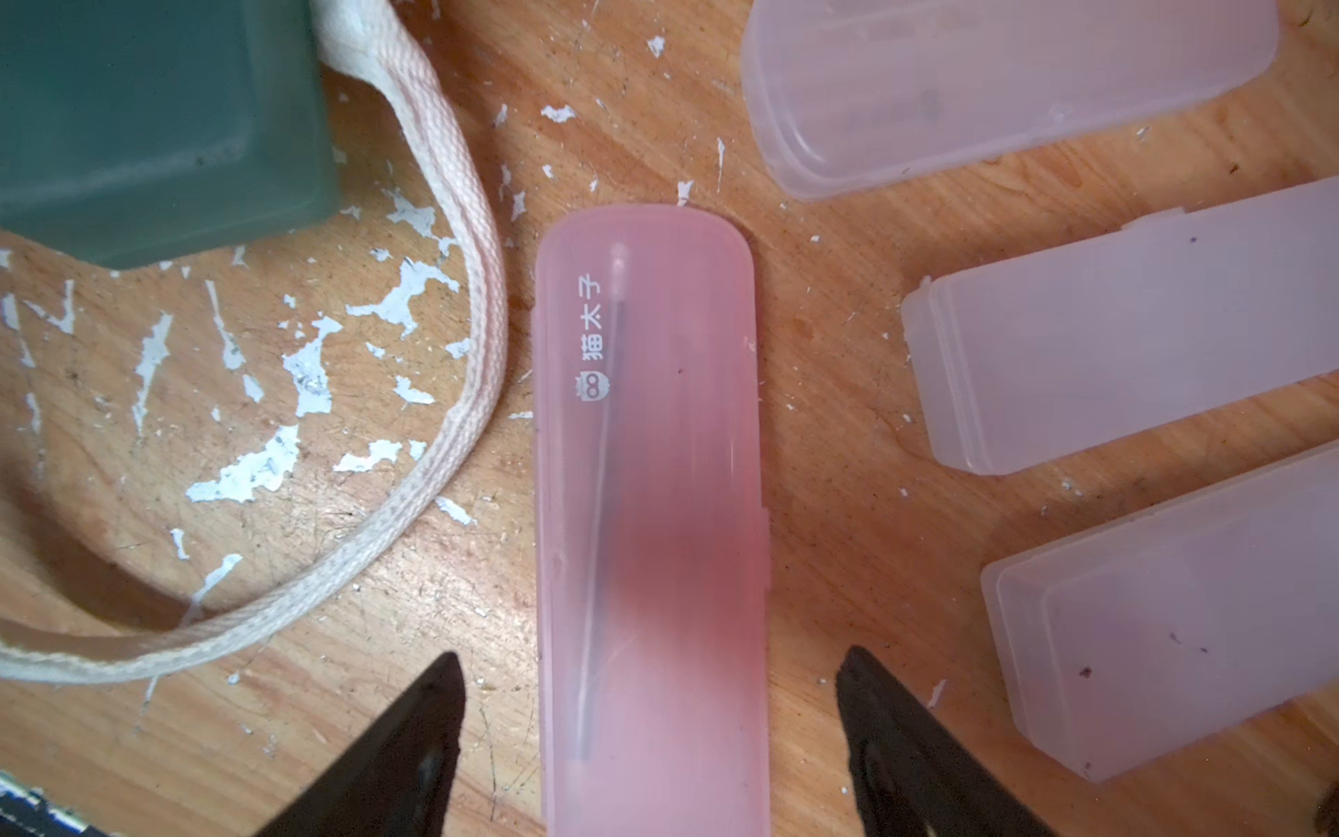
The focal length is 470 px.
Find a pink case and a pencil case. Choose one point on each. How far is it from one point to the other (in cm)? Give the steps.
Pink case: pixel (653, 435), depth ≈ 16.4 cm
Pencil case: pixel (146, 107), depth ≈ 9.8 cm
Offset in the image plane ≈ 12.6 cm
Depth offset = 16.4 − 9.8 = 6.6 cm
Straight-line distance = √(offset in the image plane² + depth offset²) = √(12.6² + 6.6²) = 14.2 cm
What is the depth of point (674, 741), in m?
0.161
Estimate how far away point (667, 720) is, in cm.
16.1
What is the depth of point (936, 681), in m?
0.185
